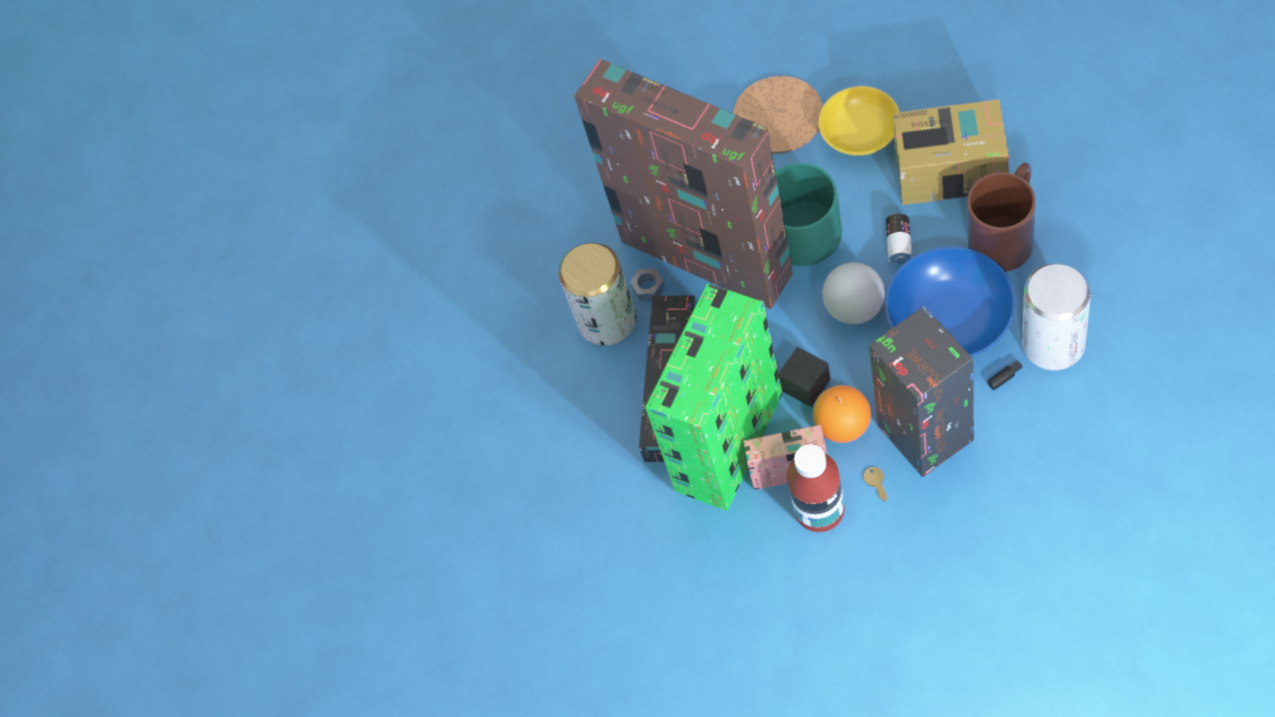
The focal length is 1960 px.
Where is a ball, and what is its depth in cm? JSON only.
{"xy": [853, 293], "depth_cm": 207.7}
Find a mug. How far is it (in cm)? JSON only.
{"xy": [809, 212], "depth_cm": 219.8}
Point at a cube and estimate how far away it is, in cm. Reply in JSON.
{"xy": [804, 376], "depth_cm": 206.8}
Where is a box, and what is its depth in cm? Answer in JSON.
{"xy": [778, 454], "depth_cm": 199.6}
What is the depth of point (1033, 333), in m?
2.013
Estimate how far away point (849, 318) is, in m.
2.092
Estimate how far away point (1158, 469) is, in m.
2.002
